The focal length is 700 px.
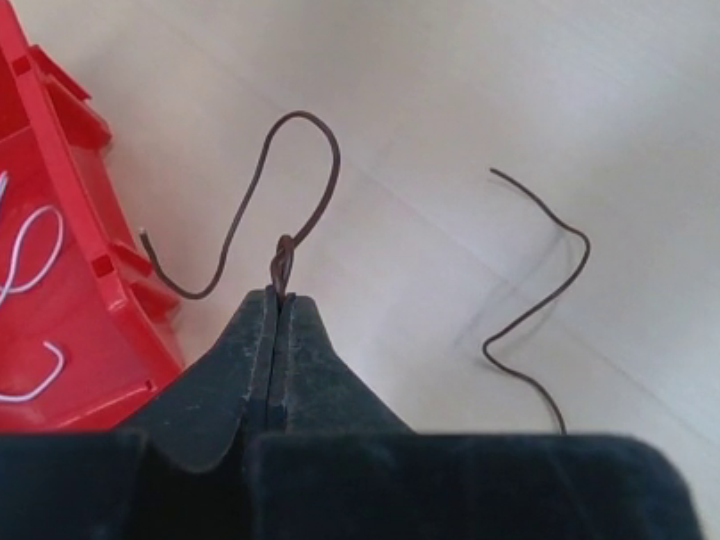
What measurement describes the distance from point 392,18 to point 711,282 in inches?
7.26

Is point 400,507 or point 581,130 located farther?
point 581,130

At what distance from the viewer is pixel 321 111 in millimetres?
327

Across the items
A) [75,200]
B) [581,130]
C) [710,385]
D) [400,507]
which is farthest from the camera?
[581,130]

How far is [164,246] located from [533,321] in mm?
168

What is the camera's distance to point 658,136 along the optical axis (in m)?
0.312

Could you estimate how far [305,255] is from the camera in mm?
314

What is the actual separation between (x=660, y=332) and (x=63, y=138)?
0.819 ft

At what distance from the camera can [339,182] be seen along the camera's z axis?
31.9 centimetres

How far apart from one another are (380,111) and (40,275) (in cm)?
17.6

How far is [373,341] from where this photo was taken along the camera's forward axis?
30.4 centimetres

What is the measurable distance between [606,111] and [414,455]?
313 millimetres

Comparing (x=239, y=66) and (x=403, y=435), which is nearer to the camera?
(x=403, y=435)

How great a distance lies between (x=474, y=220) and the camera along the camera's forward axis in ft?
1.021

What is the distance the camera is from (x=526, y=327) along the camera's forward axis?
0.301 m

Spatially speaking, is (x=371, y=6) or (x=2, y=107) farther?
(x=371, y=6)

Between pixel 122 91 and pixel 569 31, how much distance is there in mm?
218

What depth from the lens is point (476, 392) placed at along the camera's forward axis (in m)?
0.297

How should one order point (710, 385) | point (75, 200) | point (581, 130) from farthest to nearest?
point (581, 130), point (710, 385), point (75, 200)

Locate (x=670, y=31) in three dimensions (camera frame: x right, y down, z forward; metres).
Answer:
(0.142, -0.109, 0.322)

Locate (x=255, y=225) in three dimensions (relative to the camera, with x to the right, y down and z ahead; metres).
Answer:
(-0.048, -0.021, 0.318)

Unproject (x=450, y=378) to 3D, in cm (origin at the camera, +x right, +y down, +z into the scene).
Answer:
(3.7, 4.5, 29.9)

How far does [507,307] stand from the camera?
303 millimetres
